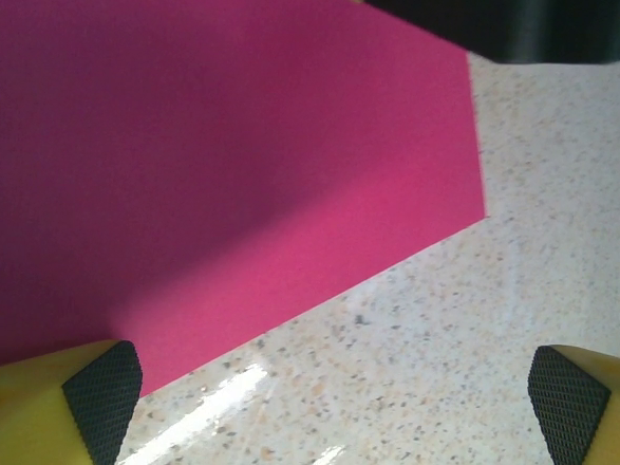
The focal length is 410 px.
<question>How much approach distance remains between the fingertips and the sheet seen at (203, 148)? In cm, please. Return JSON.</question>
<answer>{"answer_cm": 3.4}</answer>
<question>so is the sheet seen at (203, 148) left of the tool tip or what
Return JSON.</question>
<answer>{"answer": true}</answer>
